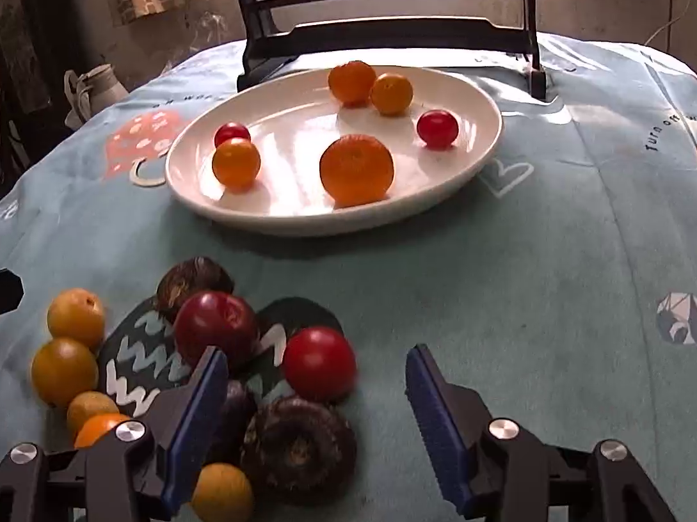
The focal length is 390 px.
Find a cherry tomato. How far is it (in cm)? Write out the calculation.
Location: (319, 363)
Opposite edges: (282, 365), (356, 365)
Size in the image = 356 - 282 = 74 px
True size ~ 3.0 cm
Distance from the camera = focal length * true size / size in the image = 390 * 3.0 / 74 = 15.8 cm
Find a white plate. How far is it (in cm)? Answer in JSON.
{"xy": [294, 118], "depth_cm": 35.5}
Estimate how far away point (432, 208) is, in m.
0.232
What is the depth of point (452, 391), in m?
0.092
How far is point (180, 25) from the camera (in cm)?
112.5
